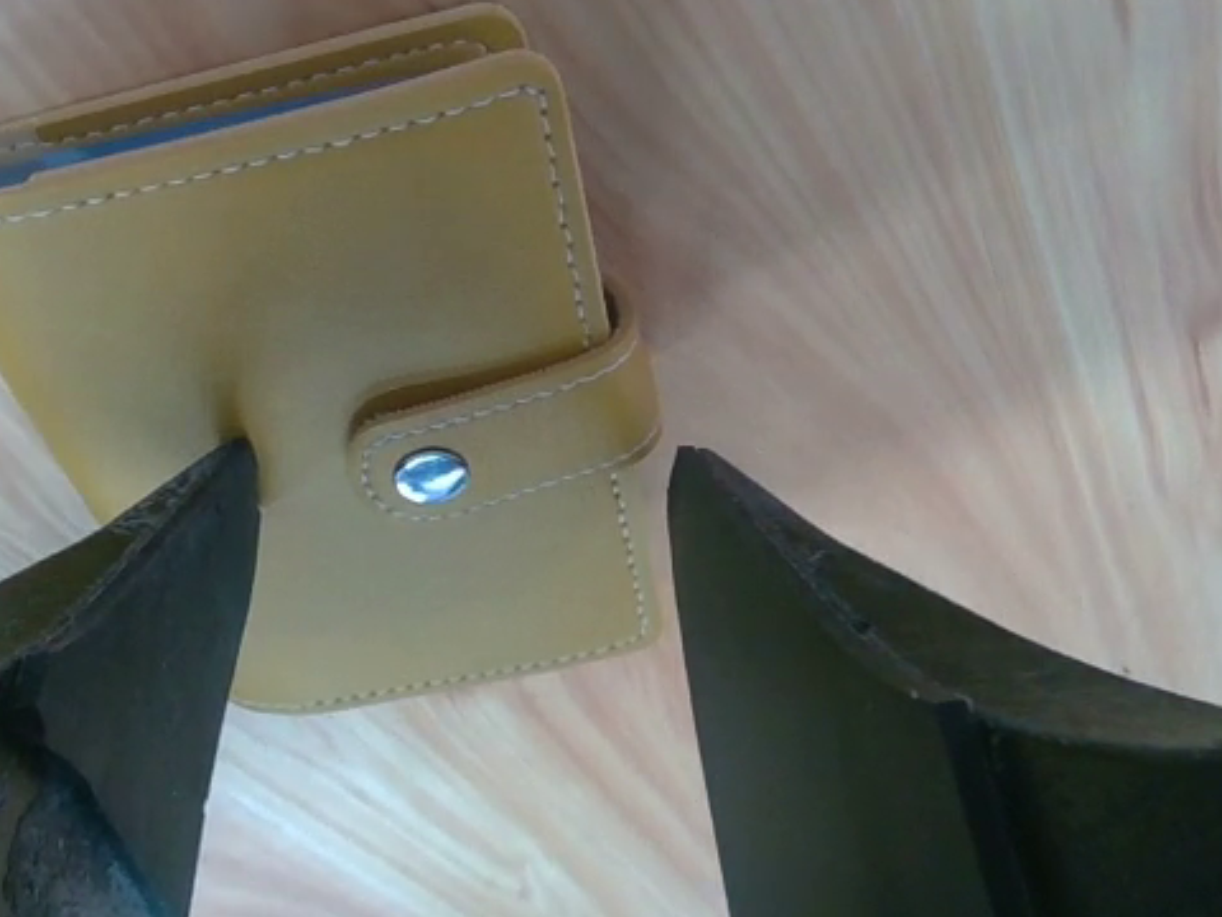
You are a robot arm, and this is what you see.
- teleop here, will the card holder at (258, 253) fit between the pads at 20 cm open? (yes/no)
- yes
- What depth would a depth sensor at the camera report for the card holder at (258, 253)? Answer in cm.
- approximately 12.3 cm
